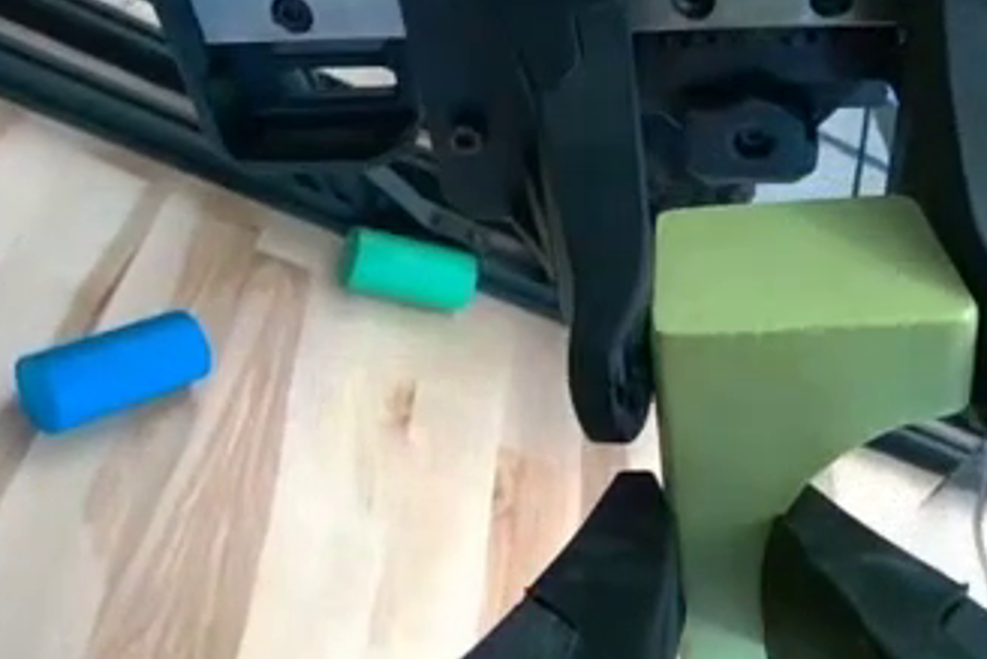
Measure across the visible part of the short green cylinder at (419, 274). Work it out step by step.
Actual size ≈ 6.5 cm
Opposite edges: (345, 257), (477, 288)
Size in the image = √((477 − 345)² + (288 − 257)²) = 136 px
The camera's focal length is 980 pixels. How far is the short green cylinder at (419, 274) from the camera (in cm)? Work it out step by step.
Depth = focal length × actual size ÷ size in the image = 980 × 6.5 ÷ 136 = 46.8 cm
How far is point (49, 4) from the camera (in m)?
0.46
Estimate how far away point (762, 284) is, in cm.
9.2
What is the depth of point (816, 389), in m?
0.09
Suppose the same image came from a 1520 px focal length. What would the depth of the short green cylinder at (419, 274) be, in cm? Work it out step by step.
Depth = focal length × actual size ÷ size in the image = 1520 × 6.5 ÷ 136 = 72.6 cm
